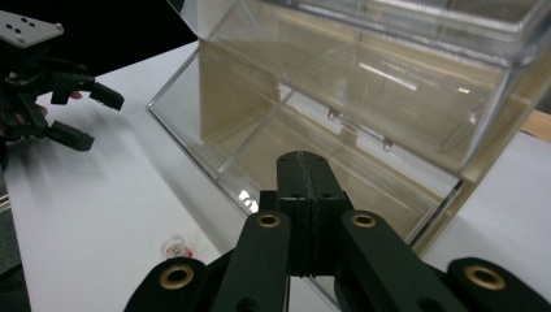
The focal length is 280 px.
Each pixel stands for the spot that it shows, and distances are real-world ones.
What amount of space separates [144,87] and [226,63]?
0.744 ft

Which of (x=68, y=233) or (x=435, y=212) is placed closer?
(x=435, y=212)

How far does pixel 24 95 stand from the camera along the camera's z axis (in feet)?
0.99

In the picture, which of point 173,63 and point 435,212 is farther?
point 173,63

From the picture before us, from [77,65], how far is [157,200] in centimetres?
22.8

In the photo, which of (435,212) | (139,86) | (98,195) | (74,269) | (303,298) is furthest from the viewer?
(139,86)

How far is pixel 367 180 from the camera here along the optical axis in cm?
29.9

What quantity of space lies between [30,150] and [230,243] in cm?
31.7

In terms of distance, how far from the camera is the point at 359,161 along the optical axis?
1.038 ft

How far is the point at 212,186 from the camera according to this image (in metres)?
0.31

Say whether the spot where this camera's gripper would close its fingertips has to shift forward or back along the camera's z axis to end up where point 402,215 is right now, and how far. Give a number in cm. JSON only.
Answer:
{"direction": "forward", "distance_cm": 15.4}

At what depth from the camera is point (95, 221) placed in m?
0.28

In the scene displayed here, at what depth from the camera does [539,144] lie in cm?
32.6

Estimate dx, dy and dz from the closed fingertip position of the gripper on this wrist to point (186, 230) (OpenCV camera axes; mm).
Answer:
(-94, 66, 159)

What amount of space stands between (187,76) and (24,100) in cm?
17.5

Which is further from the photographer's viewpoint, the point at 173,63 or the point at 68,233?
the point at 173,63

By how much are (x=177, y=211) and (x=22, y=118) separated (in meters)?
0.18

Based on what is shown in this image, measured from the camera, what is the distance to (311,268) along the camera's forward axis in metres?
0.08

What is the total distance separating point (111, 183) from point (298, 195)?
307 millimetres

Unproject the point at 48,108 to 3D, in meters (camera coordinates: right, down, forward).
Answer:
(-0.357, -0.074, 0.442)

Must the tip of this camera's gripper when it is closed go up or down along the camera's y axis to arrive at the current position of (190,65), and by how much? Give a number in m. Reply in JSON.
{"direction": "up", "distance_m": 0.101}

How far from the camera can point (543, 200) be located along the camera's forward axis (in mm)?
273

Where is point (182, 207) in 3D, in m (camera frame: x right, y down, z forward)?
(-0.095, 0.053, 0.291)

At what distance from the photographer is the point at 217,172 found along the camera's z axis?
0.22 m

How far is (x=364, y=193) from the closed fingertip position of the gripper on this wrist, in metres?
0.20

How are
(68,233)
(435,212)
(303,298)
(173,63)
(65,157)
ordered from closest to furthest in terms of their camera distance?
(435,212) → (303,298) → (68,233) → (65,157) → (173,63)

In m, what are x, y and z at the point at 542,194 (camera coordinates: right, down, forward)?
(0.265, 0.038, 0.278)
